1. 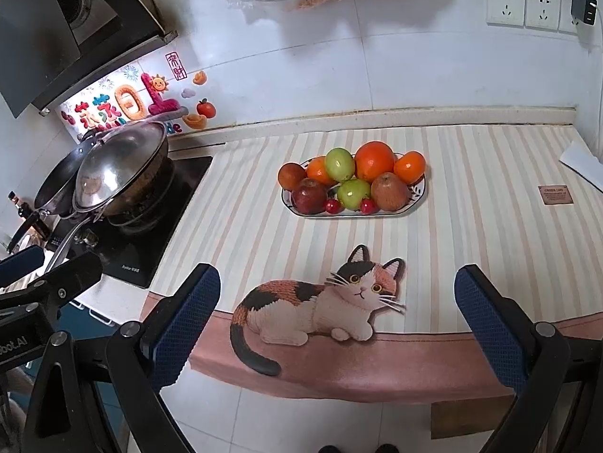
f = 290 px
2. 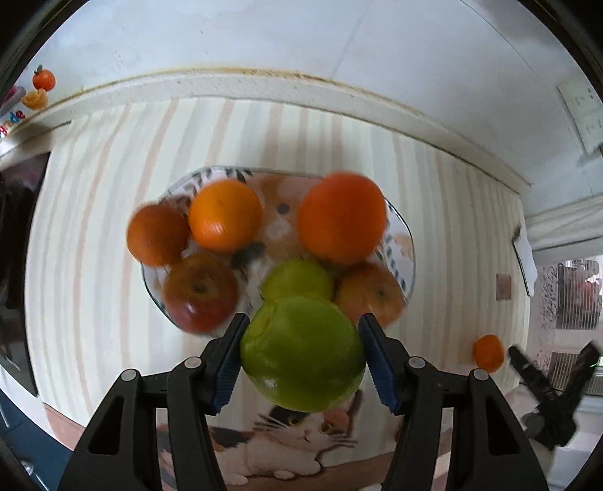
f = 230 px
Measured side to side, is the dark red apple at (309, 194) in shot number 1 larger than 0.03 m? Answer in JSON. {"value": true}
